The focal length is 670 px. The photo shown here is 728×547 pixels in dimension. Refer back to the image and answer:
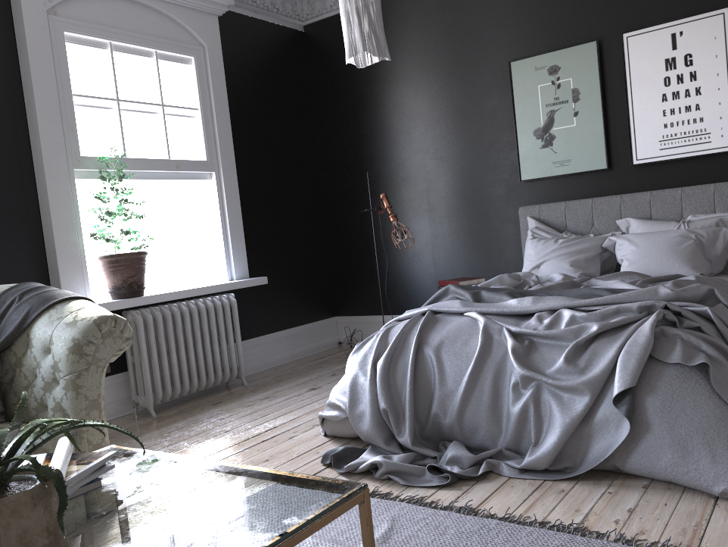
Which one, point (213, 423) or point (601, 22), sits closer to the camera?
point (213, 423)

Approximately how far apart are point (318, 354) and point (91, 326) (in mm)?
3901

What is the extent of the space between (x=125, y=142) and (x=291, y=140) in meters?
2.11

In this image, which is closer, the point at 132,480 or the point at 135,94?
the point at 132,480

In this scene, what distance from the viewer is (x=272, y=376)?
20.3ft

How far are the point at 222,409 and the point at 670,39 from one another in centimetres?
449

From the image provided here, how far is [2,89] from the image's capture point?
4672mm

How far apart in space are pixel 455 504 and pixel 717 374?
1.26 m

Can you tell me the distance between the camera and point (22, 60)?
15.6 ft

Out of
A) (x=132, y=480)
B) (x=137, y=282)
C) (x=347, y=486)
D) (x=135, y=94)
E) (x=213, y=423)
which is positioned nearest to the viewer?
(x=347, y=486)

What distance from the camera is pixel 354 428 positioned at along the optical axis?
3647 mm

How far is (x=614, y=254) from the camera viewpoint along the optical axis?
5445mm

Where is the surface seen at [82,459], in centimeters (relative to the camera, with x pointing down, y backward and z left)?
(53, -192, 80)

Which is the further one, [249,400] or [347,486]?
[249,400]

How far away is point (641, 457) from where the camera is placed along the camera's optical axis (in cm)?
286

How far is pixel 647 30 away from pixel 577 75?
0.62 meters

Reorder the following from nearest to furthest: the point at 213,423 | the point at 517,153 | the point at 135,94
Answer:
1. the point at 213,423
2. the point at 135,94
3. the point at 517,153

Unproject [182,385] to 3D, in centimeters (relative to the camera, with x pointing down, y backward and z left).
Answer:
(89, -533, 144)

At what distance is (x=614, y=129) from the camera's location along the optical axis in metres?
5.58

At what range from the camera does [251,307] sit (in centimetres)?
647

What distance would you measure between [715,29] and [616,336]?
126 inches

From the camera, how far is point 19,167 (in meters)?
4.73

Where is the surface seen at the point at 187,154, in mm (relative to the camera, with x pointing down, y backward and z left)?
(-1025, -5838, 1529)
